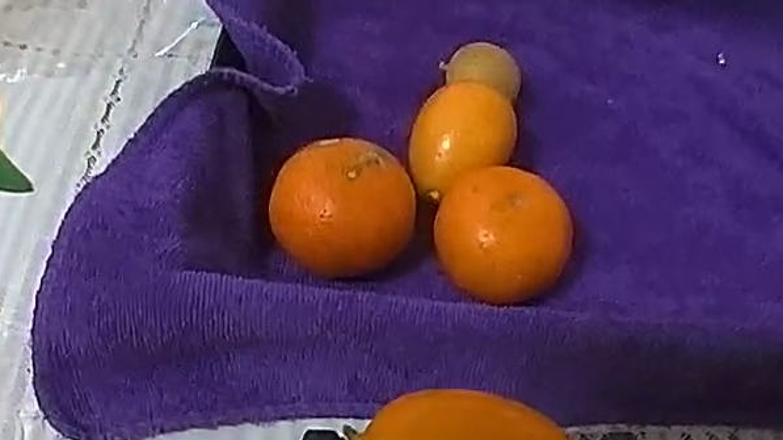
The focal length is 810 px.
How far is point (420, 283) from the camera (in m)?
0.233
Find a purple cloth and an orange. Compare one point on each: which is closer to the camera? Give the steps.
Purple cloth: pixel (718, 117), depth ≈ 31.1 cm
Orange: pixel (506, 230), depth ≈ 21.9 cm
Comparison: 21.9 < 31.1
Answer: orange
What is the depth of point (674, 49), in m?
0.336
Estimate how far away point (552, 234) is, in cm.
22.4
